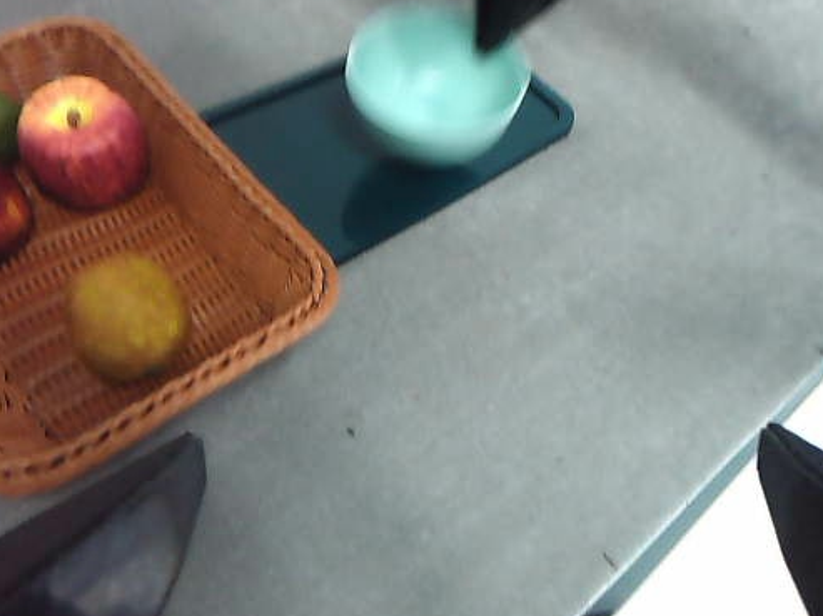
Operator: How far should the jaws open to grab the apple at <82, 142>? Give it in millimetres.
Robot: 67 millimetres
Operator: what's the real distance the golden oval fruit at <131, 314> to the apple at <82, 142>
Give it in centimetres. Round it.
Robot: 11 centimetres
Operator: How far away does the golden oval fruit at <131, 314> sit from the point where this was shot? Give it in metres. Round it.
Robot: 0.39 metres
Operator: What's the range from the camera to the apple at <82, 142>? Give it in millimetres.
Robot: 429 millimetres
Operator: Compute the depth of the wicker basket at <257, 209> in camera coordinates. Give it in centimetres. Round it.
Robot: 43 centimetres
